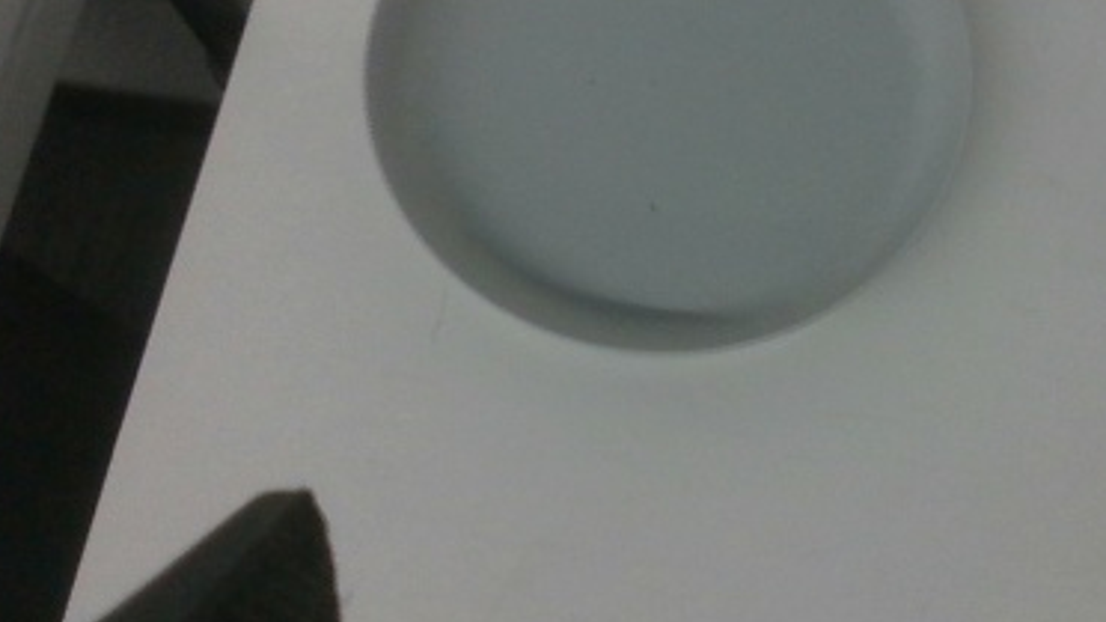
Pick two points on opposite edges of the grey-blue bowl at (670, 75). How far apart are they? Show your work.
Actual span ≈ 18.3 cm
Opposite edges: (367, 75), (973, 75)
Span in pixels = 973 - 367 = 606 px
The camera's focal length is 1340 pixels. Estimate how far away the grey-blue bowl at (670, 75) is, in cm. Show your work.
Distance = focal length * actual span / span in pixels = 1340 * 18.3 / 606 = 40.5 cm
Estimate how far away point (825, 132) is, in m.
0.412
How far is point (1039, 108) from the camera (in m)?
0.417
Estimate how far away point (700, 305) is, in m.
0.395
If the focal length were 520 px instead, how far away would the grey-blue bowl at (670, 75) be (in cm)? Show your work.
Distance = focal length * actual span / span in pixels = 520 * 18.3 / 606 = 15.7 cm
